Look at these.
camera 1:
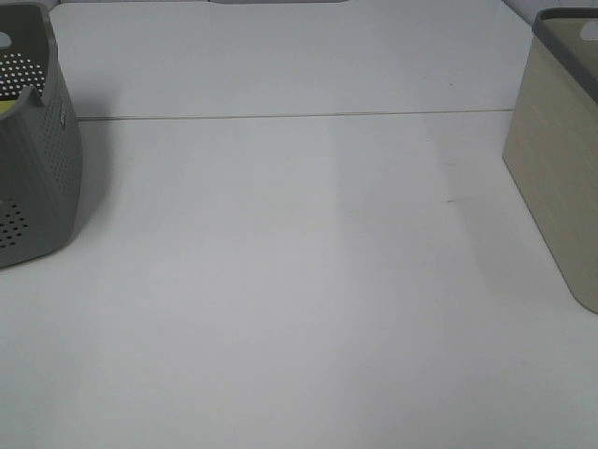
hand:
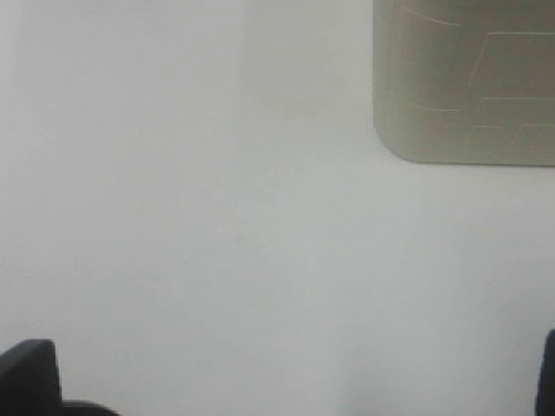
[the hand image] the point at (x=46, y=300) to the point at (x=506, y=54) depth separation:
6.8cm
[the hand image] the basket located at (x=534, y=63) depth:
24.5cm
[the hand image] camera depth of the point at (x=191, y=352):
29.4cm
